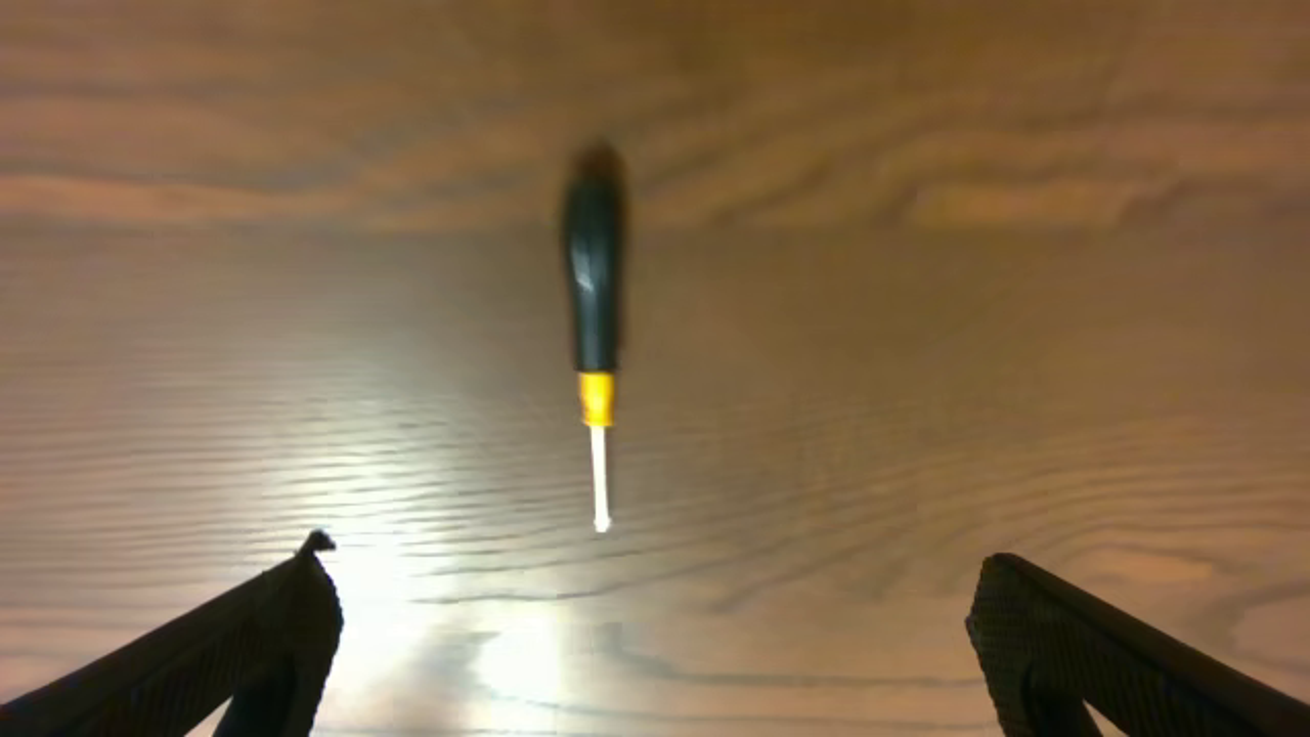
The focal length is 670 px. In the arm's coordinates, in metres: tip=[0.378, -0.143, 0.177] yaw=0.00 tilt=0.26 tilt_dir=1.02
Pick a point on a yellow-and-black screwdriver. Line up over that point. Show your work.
Yellow-and-black screwdriver: at (594, 201)
Where the gripper would land: (590, 366)
Error right in the image ~ 0.002 m
Error up in the image ~ 0.063 m
Image right, in the arm's axes = (cos(yaw), sin(yaw)) = (cos(0.00), sin(0.00)) = (1.000, 0.000)
Image up, in the arm's axes = (-sin(yaw), cos(yaw)) = (0.000, 1.000)
Move = error right * image right + error up * image up = 0.002 * (1.000, 0.000) + 0.063 * (0.000, 1.000) = (0.002, 0.063) m
Goal = tip + move = (0.378, -0.143) + (0.002, 0.063) = (0.380, -0.080) m
Length of the move = sqrt(0.002**2 + 0.063**2) = 0.063 m
Lined up before moving (within 0.02 m)? 0.063 >= 0.02, so no
